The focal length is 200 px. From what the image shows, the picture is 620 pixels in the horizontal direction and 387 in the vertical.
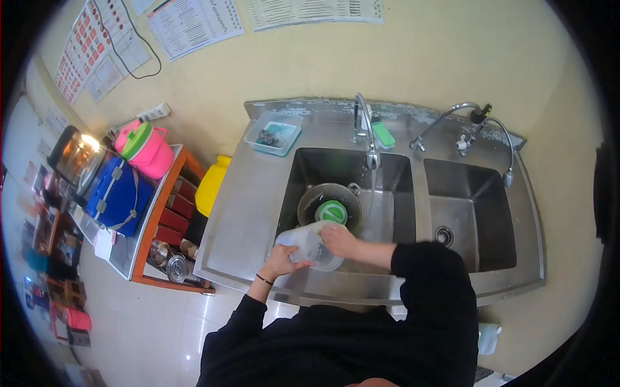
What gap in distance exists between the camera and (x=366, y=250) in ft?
1.455

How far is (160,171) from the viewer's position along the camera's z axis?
0.790m

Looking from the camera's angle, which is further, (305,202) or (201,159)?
(201,159)

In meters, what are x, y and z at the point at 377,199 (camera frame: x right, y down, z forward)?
(0.353, 0.037, 0.938)

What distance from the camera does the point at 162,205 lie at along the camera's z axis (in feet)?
2.694

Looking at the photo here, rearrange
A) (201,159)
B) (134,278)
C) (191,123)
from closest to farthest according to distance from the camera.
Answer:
(134,278), (191,123), (201,159)

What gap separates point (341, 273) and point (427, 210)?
13.88 inches

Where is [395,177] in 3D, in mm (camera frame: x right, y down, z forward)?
(419, -66, 863)

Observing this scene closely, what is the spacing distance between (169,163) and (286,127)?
64.4cm

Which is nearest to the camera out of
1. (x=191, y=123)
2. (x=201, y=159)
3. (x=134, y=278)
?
(x=134, y=278)

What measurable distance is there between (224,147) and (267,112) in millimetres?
507

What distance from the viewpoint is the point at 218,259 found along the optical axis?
59.4 cm

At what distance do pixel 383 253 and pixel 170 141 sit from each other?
58.51 inches

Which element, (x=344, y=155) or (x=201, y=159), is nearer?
(x=344, y=155)

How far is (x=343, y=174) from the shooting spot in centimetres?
91.0

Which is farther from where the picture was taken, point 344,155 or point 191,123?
point 191,123

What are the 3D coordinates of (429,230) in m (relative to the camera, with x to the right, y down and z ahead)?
(0.407, 0.125, 0.558)

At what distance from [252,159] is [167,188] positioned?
515mm

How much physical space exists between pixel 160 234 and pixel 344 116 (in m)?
1.491

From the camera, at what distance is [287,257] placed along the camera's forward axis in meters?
0.439

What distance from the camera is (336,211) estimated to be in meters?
0.933

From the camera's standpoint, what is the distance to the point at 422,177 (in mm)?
641

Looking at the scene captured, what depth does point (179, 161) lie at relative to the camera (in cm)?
94.0
